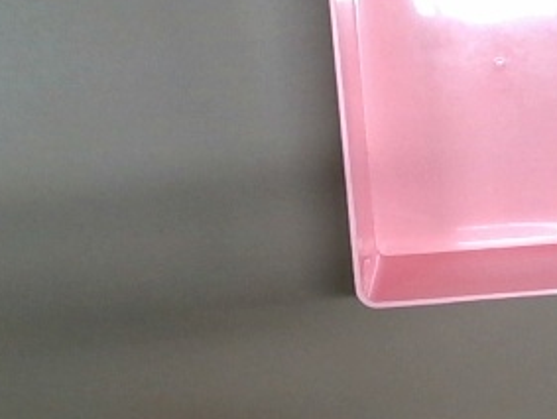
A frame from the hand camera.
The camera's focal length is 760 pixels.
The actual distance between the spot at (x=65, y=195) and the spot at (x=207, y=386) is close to 20 cm.
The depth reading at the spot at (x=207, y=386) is 68 cm.
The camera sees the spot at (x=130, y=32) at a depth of 62 cm.
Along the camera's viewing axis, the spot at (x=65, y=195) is 66 cm out.
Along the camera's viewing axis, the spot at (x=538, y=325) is 62 cm out.
